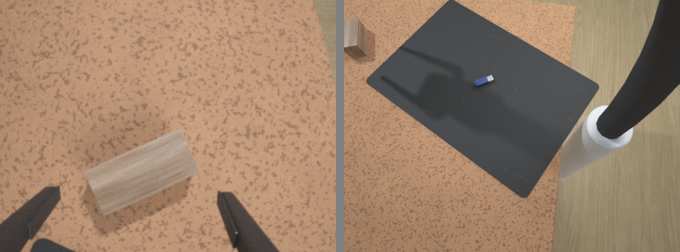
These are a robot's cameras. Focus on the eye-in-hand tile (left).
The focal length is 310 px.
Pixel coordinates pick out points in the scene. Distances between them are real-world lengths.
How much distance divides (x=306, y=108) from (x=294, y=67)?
4.0 centimetres

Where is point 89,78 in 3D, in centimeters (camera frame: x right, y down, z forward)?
(-6.9, -4.1, 26.5)

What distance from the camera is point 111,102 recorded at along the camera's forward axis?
262 millimetres

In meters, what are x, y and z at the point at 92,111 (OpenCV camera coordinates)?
(-0.064, -0.012, 0.260)

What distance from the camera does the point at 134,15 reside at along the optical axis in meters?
0.278

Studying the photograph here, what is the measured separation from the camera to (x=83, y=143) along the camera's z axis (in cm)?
25.5

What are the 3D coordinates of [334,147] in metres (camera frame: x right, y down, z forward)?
(0.159, 0.022, 0.271)

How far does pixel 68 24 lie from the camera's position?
0.272m

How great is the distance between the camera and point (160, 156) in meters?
0.221

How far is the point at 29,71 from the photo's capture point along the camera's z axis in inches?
10.30

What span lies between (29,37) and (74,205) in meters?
0.158

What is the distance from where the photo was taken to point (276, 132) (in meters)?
0.269

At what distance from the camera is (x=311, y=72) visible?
0.925 feet

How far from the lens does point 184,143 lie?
0.733 feet
